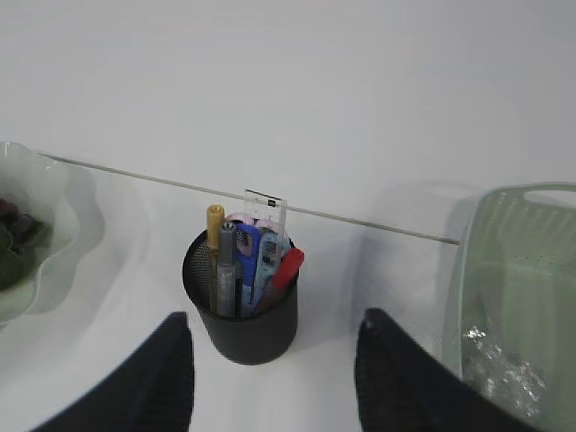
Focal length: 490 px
**What lateral and vertical jog brings the TCP onto the line toward the crumpled plastic sheet seen at <500, 363> in centimeters?**
That's 16.6 cm right and 16.6 cm down.

